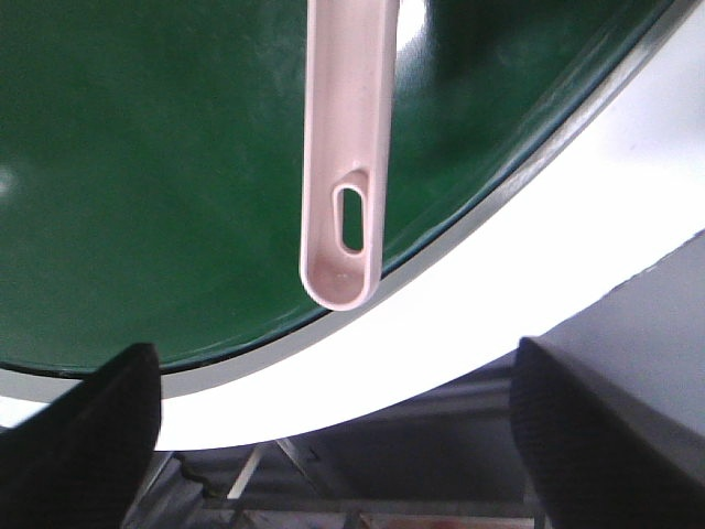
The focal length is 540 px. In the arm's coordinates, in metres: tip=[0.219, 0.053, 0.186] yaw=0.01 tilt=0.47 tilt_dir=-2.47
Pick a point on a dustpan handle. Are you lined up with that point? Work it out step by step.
Dustpan handle: pixel (350, 165)
Where the gripper would land: (473, 95)
Gap right in the image ≈ -0.032 m
Gap up in the image ≈ -0.005 m
Image right, in the arm's axes = (cos(yaw), sin(yaw)) = (cos(0.01), sin(0.01)) = (1.000, 0.010)
Image up, in the arm's axes = (-sin(yaw), cos(yaw)) = (-0.010, 1.000)
Move = gap right · image right + gap up · image up = -0.032 · (1.000, 0.010) + (-0.005) · (-0.010, 1.000) = (-0.032, -0.005) m
New position = tip + move = (0.219, 0.053) + (-0.032, -0.005) = (0.187, 0.048) m
Distance to move = √((-0.032)² + (-0.005)²) = 0.032 m
Lined up (within 0.02 m)? 0.032 ≥ 0.02, so no
